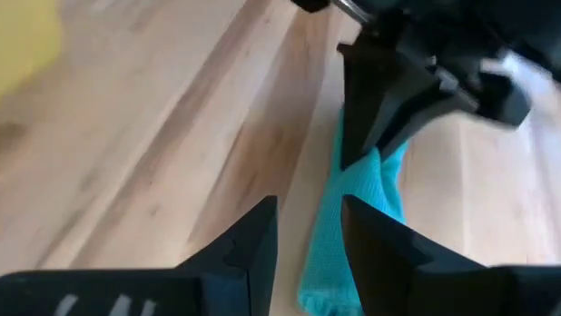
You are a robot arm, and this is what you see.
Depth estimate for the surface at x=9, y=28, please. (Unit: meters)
Roughly 0.144 m

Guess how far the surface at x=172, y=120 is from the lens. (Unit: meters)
Roughly 0.185 m

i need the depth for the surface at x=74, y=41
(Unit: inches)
Roughly 7.5 in

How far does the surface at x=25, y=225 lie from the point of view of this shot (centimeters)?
Roughly 13.9 cm

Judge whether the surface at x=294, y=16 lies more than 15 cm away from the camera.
Yes

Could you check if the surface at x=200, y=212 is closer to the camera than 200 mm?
Yes

